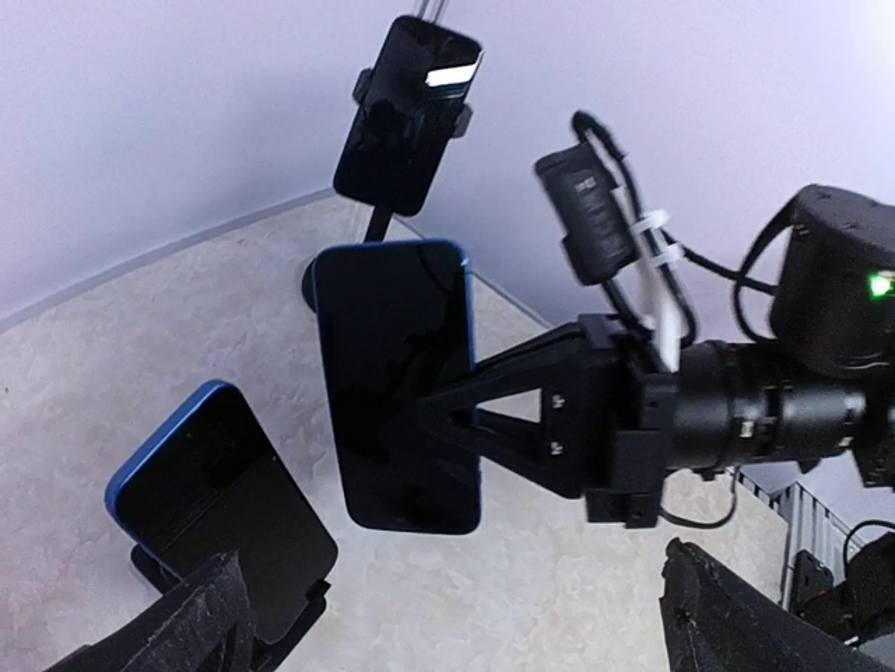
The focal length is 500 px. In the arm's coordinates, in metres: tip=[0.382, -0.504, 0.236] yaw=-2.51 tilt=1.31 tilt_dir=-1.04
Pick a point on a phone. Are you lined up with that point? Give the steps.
Phone: at (427, 63)
Where the gripper would land if lowered straight down: below the picture
Error right in the picture ≈ -0.024 m
Error up in the picture ≈ 0.328 m
Picture right, in the arm's axes = (cos(yaw), sin(yaw)) = (cos(-2.51), sin(-2.51)) = (-0.807, -0.590)
Picture up, in the arm's axes = (-sin(yaw), cos(yaw)) = (0.590, -0.807)
Move = error right * picture right + error up * picture up = -0.024 * (-0.807, -0.590) + 0.328 * (0.590, -0.807) = (0.213, -0.251) m
New position = tip + move = (0.382, -0.504) + (0.213, -0.251) = (0.595, -0.755) m
Length of the move = sqrt(0.213^2 + (-0.251)^2) = 0.329 m
Lined up (within 0.02 m)? 0.329 >= 0.02, so no
